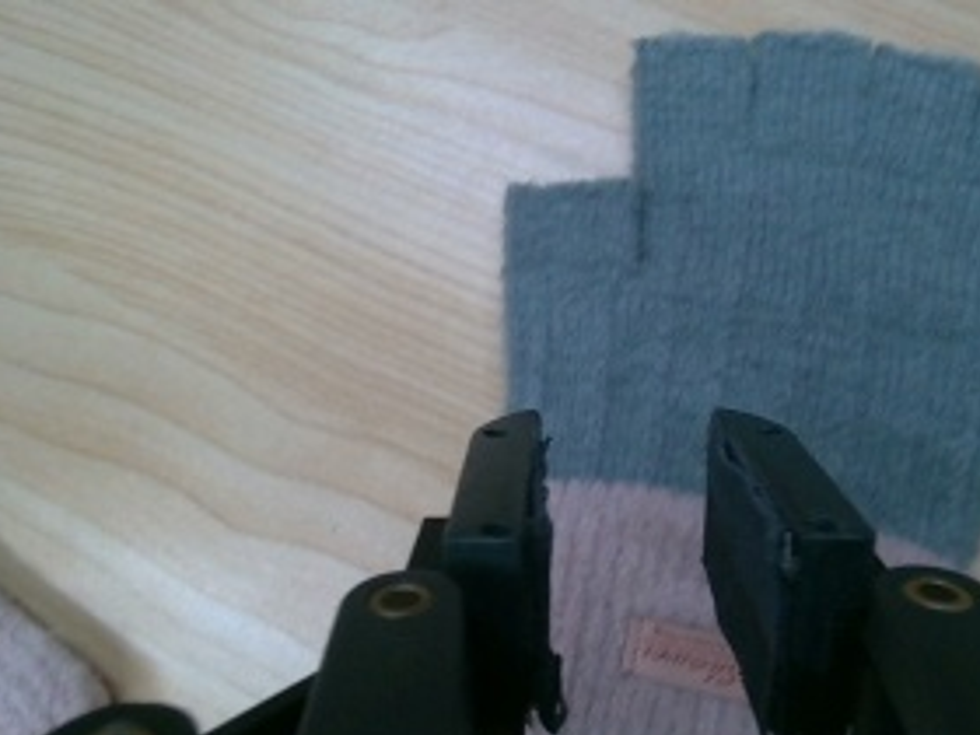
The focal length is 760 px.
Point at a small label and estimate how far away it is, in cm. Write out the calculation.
Pixel: (680, 656)
Opposite edges: (681, 687), (692, 633)
Apparent size = √((692 − 681)² + (687 − 633)²) = 55 px
Physical size ≈ 1.1 cm
Depth = focal length × physical size ÷ apparent size = 760 × 1.1 ÷ 55 = 15.2 cm
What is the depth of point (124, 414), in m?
0.178
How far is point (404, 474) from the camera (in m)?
0.165
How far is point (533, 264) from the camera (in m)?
0.169
